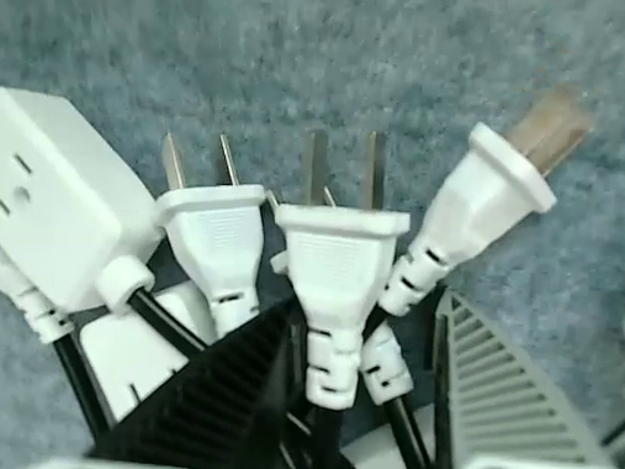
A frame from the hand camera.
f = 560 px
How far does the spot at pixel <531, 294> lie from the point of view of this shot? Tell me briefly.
The spot at pixel <531, 294> sits 130 millimeters from the camera.

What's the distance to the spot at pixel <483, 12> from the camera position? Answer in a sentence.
From the viewpoint of this photo, the spot at pixel <483, 12> is 122 millimeters away.

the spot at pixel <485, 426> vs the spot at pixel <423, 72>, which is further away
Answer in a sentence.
Of the spot at pixel <485, 426> and the spot at pixel <423, 72>, the camera is farther from the spot at pixel <423, 72>.

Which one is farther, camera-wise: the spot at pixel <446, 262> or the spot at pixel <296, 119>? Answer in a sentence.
Measured from the camera, the farther of the spot at pixel <446, 262> and the spot at pixel <296, 119> is the spot at pixel <296, 119>.

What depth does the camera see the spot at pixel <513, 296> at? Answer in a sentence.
In camera coordinates, the spot at pixel <513, 296> has a depth of 132 millimeters.

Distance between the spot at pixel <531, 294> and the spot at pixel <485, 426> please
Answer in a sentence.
Between the spot at pixel <531, 294> and the spot at pixel <485, 426>, the distance is 53 millimeters.

